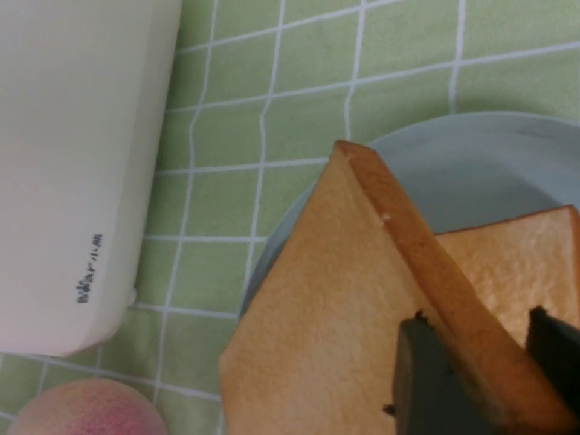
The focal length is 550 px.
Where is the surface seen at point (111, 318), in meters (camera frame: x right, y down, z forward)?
(-0.095, 0.054, 0.286)

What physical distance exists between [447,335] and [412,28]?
193 mm

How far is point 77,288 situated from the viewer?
0.26m

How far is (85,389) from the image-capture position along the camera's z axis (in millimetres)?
243

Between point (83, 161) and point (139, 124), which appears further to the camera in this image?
point (139, 124)

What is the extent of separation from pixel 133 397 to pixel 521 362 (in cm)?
20.3

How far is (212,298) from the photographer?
0.927 feet

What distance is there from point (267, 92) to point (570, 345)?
225 millimetres

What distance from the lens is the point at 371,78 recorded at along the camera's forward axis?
0.26 meters

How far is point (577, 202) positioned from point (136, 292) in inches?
8.86

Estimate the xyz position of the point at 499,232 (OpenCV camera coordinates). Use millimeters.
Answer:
(76, 6, 203)

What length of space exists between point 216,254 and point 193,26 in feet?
0.48

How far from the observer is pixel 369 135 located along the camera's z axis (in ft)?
0.84

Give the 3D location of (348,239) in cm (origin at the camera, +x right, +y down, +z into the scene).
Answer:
(1.5, 0.6, 14.6)

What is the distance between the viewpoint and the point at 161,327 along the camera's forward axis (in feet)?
0.97

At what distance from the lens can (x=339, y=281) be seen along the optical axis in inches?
5.84

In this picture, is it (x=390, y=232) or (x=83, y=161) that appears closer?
(x=390, y=232)

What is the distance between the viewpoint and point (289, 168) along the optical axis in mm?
276

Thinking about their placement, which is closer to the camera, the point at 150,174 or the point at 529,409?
the point at 529,409

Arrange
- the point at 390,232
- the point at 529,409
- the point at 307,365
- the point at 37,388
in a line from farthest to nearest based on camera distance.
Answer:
the point at 37,388 > the point at 307,365 > the point at 390,232 > the point at 529,409

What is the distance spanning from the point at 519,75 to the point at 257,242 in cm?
13.8

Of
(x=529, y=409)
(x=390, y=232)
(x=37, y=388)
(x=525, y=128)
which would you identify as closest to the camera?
(x=529, y=409)

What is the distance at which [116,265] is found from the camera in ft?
0.94
